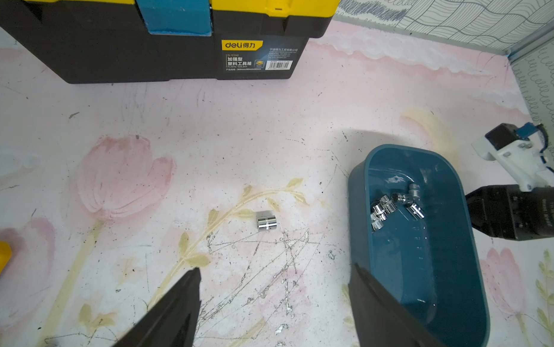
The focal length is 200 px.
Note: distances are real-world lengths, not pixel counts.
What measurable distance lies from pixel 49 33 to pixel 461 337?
0.572m

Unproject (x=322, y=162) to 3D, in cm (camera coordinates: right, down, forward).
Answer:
(7.5, -1.8, 33.4)

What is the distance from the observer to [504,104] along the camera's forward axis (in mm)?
485

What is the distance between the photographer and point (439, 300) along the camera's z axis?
30.7 cm

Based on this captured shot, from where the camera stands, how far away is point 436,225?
327 mm

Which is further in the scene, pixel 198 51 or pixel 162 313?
pixel 198 51

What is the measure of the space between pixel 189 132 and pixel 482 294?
44.4 centimetres

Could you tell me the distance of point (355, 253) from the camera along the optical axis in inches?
11.35

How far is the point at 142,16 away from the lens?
7.69 inches

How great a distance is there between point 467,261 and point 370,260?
0.524 feet

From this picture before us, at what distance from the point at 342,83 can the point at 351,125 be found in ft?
0.277

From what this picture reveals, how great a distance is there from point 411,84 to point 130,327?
0.602m

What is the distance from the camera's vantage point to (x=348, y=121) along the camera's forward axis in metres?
0.367

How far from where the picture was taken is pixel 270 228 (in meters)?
0.275

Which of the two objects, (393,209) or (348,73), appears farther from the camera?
(348,73)

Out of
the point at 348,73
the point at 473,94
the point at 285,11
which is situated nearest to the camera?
the point at 285,11

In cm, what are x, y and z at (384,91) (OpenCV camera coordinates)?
(22.0, -15.8, 40.6)

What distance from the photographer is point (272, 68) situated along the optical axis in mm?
318

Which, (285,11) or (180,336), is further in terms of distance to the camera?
(285,11)

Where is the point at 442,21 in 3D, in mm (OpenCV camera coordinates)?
(404, -347, 479)

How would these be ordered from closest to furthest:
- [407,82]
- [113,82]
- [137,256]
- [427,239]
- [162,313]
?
[162,313], [137,256], [113,82], [427,239], [407,82]

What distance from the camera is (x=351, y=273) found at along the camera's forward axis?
0.299 metres

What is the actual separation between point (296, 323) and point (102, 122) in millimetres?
362
